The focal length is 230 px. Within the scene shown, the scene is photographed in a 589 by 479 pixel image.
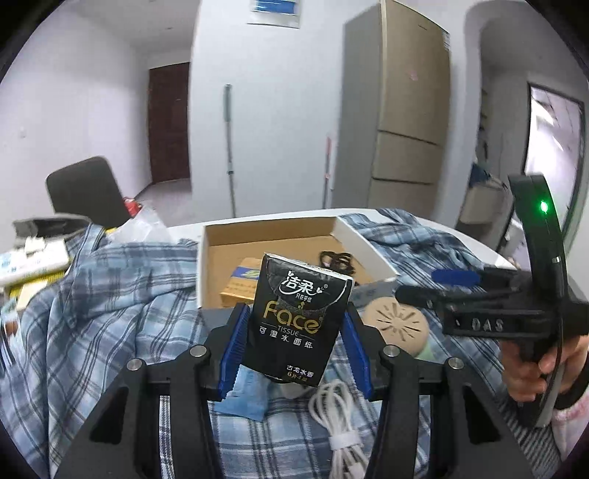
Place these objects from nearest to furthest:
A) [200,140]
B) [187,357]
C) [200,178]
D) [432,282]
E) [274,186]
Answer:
[187,357]
[432,282]
[200,140]
[200,178]
[274,186]

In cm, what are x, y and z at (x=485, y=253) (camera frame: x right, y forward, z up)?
(49.5, 43.1, -1.3)

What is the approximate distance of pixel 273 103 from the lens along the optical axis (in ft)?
3.81

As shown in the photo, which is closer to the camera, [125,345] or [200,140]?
[125,345]

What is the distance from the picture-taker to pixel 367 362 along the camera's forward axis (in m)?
0.07

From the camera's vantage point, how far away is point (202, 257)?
0.27 metres

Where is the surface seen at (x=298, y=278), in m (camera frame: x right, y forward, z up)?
(0.002, 0.116, -0.015)

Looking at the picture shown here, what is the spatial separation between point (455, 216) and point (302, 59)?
1.60 metres

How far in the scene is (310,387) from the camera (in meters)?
0.17

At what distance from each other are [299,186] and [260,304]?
1431 mm

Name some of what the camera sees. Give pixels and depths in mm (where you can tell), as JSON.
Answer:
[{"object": "plaid cloth", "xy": [110, 313], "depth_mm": 197}, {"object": "black tissue pack", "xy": [298, 321], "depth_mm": 117}, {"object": "blue mask", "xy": [247, 394], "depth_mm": 144}, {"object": "white cable", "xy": [339, 416]}, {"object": "open cardboard box", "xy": [225, 236], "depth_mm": 359}]

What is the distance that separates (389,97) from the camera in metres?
0.83

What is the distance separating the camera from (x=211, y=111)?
1084mm

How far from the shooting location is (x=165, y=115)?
9.449 feet

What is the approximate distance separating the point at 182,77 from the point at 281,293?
166.10 inches

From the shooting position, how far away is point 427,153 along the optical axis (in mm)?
1030

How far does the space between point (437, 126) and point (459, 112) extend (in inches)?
15.93

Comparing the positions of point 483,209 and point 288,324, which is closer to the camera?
point 288,324
